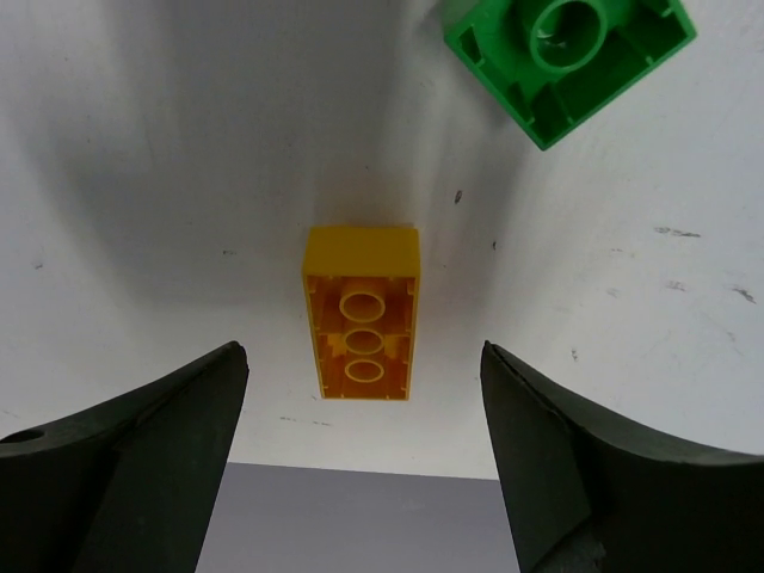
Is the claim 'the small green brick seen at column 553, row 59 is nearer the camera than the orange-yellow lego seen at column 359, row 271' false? no
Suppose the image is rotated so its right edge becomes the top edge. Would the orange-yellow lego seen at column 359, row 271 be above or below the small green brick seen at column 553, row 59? below
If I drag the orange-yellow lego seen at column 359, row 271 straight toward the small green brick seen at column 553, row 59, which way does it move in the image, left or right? right
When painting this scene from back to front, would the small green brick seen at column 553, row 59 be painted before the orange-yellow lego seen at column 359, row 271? no
